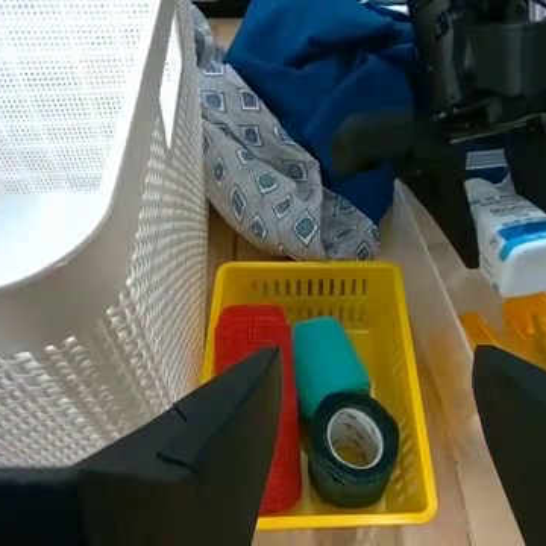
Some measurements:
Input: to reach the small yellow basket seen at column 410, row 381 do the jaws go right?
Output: Yes
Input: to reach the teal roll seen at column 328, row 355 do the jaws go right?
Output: No
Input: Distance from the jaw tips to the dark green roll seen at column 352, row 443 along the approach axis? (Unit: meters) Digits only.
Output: 0.12
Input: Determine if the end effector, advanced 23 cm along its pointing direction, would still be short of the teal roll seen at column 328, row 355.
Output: No
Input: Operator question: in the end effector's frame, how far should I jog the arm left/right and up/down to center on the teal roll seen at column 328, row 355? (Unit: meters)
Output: 0.02 left / 0.08 down
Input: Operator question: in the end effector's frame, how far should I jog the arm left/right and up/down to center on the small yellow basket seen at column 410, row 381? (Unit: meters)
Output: 0.03 right / 0.08 down
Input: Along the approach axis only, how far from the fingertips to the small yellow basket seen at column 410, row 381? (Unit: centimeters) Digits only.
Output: 13
